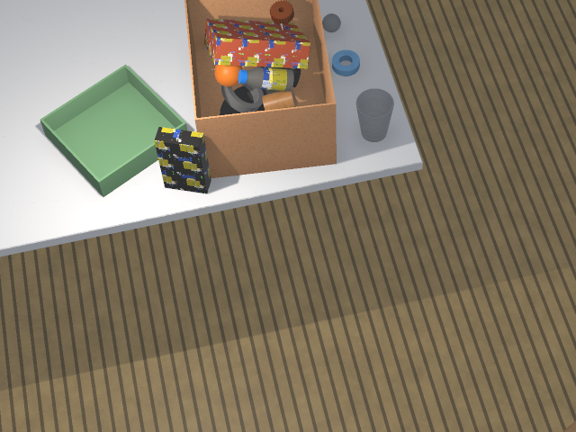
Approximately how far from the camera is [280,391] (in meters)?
3.12

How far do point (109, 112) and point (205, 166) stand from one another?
337mm

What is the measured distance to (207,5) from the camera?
280.5 cm

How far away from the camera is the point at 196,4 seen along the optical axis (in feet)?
9.18

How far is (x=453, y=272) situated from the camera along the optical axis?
3291 millimetres

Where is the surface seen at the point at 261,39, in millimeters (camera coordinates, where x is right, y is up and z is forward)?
(-59, 391, 2642)

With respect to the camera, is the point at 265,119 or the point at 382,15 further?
the point at 382,15

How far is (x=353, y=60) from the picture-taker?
285.1 centimetres

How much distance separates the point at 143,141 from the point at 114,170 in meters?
0.14

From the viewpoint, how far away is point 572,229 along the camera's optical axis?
3.35 meters

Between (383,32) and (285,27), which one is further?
(383,32)

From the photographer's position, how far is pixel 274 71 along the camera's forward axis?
2.63 metres

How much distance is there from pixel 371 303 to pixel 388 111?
2.354 feet

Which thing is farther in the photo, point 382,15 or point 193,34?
point 382,15

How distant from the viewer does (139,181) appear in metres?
2.71

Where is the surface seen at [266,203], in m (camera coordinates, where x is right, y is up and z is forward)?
(-0.061, 0.035, 3.439)

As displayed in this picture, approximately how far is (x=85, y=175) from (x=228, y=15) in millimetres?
517

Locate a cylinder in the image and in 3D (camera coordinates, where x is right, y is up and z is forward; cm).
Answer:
(279, 100), at (-1.9, 25.8, 266.4)
